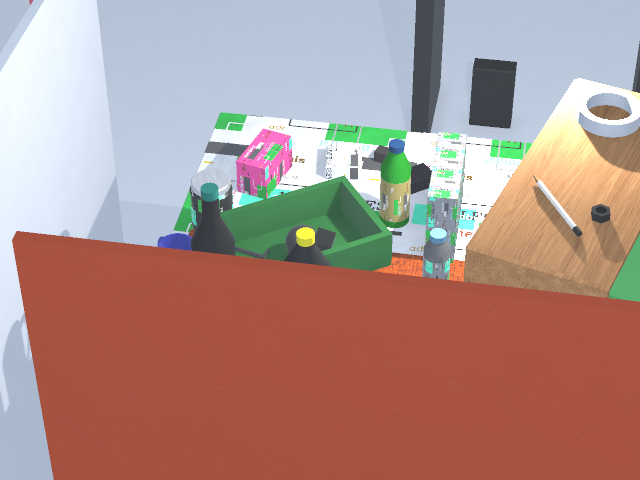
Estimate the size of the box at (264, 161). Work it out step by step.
True size: about 14.6 cm
Edge pixels: (241, 192), (285, 135)
Size in the image = sqrt((285 - 241)^2 + (192 - 135)^2) = 72 px
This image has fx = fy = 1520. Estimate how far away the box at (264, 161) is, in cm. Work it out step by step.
Depth = focal length * true size / size in the image = 1520 * 14.6 / 72 = 308.2 cm
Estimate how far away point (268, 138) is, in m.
3.04
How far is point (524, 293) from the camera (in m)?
1.98
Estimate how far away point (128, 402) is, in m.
2.24
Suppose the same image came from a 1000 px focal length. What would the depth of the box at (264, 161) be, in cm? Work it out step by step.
Depth = focal length * true size / size in the image = 1000 * 14.6 / 72 = 202.8 cm
